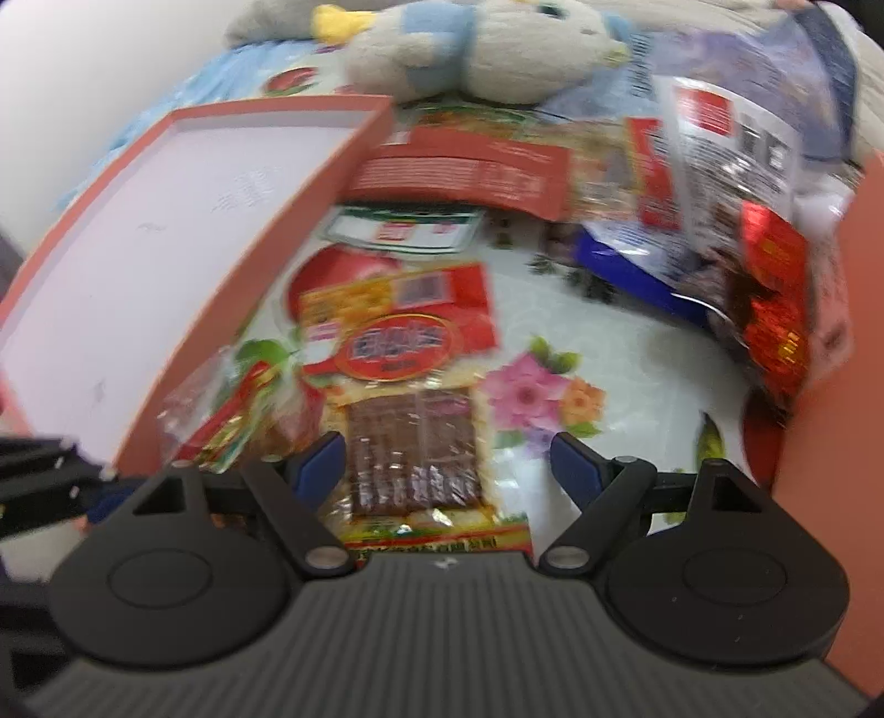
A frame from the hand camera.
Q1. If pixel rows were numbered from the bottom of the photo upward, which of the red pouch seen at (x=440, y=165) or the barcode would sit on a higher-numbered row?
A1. the red pouch

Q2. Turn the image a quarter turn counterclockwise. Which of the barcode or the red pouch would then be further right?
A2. the barcode

